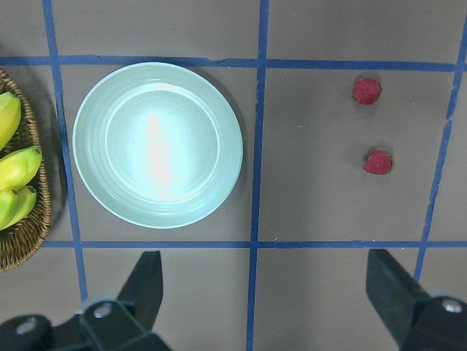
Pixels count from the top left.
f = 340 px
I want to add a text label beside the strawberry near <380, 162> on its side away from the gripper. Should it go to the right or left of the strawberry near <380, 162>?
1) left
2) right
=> 2
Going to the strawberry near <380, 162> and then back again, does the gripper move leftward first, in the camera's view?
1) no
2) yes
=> 1
